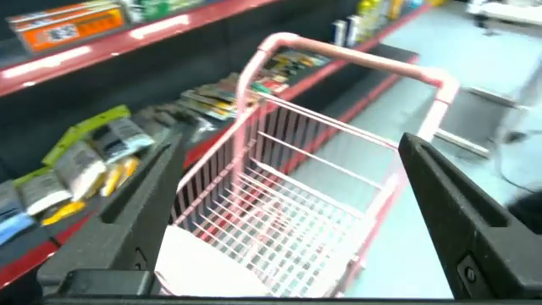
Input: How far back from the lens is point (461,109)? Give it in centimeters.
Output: 191.4 cm
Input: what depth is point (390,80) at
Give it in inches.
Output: 80.6 in
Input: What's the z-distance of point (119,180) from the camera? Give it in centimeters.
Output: 81.8 cm
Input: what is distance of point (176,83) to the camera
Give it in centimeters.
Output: 111.8 cm
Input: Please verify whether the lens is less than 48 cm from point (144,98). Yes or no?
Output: no
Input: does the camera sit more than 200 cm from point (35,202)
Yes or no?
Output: no
